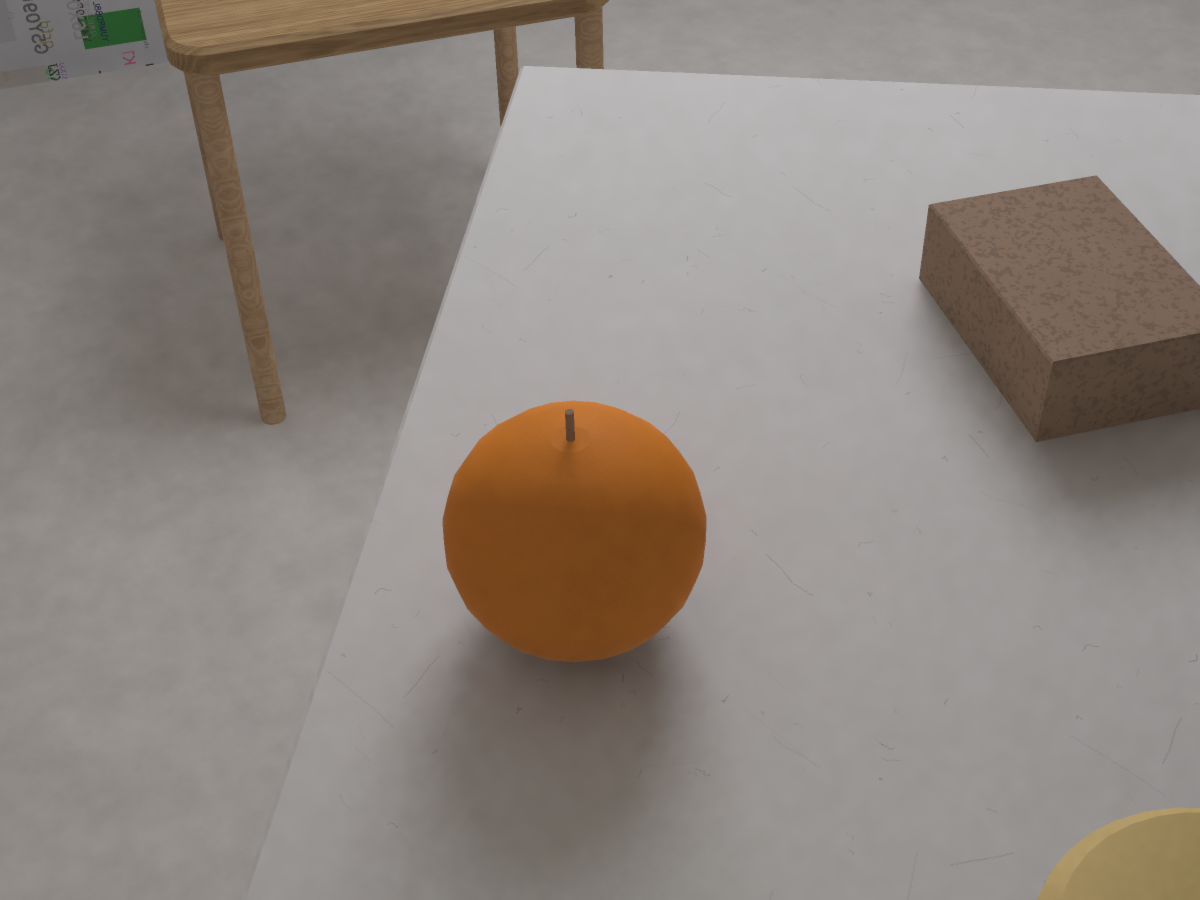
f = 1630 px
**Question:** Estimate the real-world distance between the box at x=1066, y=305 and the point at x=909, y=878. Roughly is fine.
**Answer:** 22 cm

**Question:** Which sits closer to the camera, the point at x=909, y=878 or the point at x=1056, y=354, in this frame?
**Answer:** It's the point at x=909, y=878.

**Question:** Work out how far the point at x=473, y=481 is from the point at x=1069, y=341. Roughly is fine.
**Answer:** It's about 22 cm.

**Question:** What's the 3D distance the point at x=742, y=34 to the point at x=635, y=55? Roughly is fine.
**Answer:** About 17 cm, straight-line.

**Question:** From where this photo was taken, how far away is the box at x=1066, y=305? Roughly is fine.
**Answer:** 56 cm or so.

